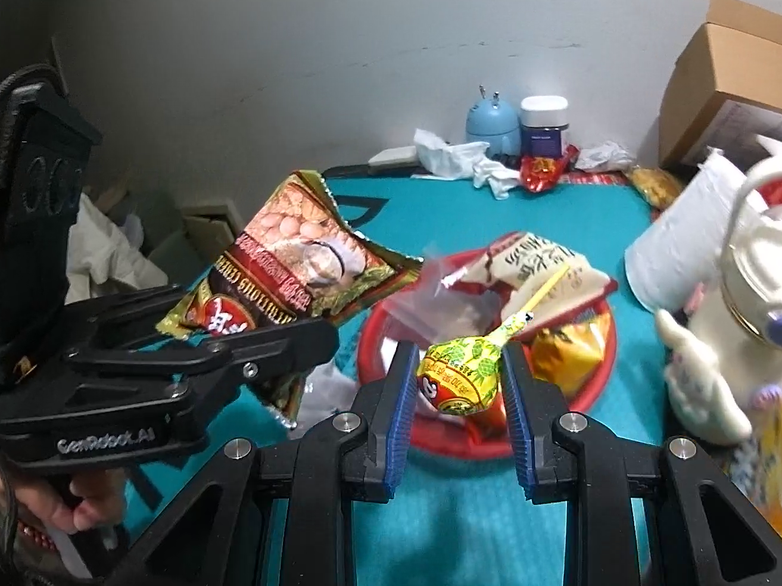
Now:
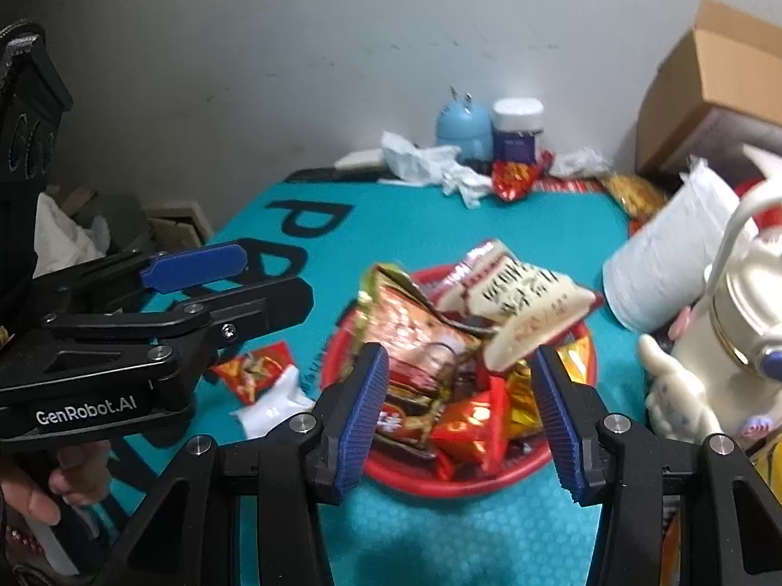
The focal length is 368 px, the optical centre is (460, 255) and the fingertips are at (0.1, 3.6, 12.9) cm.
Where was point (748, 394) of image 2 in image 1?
[758, 363]
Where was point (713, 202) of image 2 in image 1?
[725, 185]
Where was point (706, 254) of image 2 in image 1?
[720, 234]
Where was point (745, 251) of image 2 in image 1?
[752, 226]
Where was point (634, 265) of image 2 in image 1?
[653, 248]
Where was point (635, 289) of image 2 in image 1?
[655, 271]
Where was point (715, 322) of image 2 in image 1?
[726, 295]
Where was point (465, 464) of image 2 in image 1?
[493, 429]
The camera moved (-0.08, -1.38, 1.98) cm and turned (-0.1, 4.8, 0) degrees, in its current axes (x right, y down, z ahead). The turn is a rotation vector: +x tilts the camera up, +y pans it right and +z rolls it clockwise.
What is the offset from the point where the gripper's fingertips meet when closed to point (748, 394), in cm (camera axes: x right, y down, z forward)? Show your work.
In image 1: (758, 363)
Lens distortion: too large to triangulate
Estimated depth ≈ 13.0 cm
Right of the camera ≈ 14.3 cm
Down from the camera ≈ 6.9 cm
From the fingertips = (right, down, depth) - fingertips = (14.3, 6.9, 13.0) - (0.1, 3.6, 12.9) = (14.2, 3.3, 0.1) cm
Between the fingers? no
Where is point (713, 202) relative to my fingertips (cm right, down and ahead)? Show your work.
In image 1: (725, 185)
Lens distortion: too large to triangulate
Estimated depth ≈ 20.5 cm
Right of the camera ≈ 17.3 cm
Down from the camera ≈ -3.7 cm
From the fingertips = (right, down, depth) - fingertips = (17.3, -3.7, 20.5) - (0.1, 3.6, 12.9) = (17.2, -7.3, 7.6) cm
Between the fingers? no
